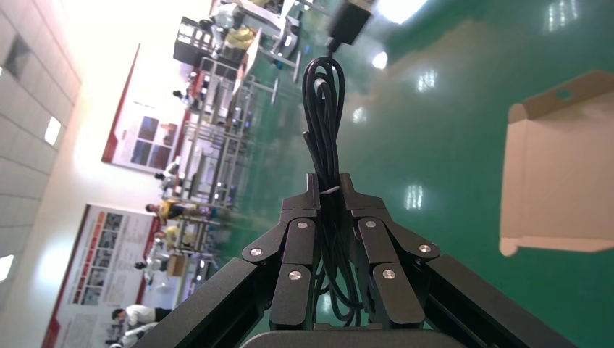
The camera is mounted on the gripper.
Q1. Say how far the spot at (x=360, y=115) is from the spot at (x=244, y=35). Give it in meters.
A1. 1.535 m

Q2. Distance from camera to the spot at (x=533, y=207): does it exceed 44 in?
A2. no

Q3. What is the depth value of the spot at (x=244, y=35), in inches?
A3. 89.1 in

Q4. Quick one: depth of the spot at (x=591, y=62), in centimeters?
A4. 48.3 cm

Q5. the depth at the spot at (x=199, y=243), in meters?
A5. 2.669 m

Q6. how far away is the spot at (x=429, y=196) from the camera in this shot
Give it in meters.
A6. 0.730 m

